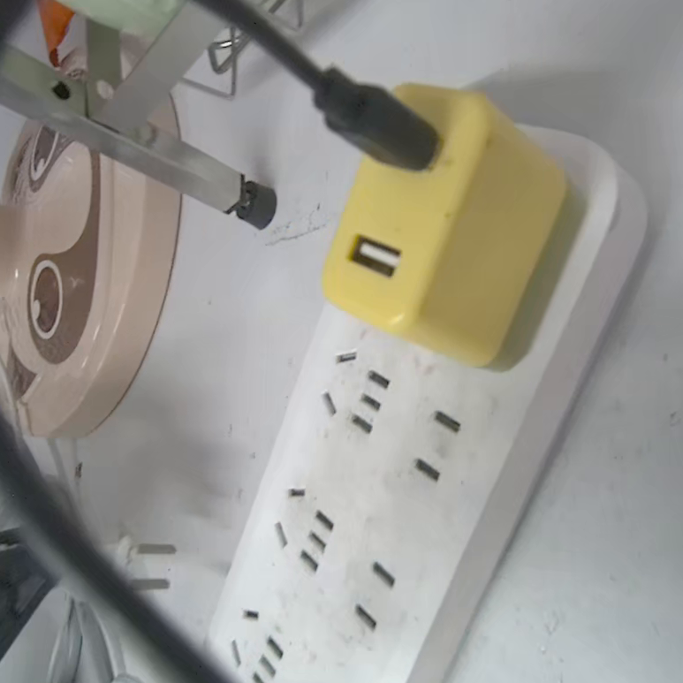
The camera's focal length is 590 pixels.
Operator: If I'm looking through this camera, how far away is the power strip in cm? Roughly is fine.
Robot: ~15 centimetres
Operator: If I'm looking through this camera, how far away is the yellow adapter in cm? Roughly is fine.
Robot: ~10 centimetres
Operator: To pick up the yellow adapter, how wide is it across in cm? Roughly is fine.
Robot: ~4 centimetres
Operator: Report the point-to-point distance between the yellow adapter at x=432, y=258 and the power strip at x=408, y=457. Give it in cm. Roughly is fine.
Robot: ~6 centimetres
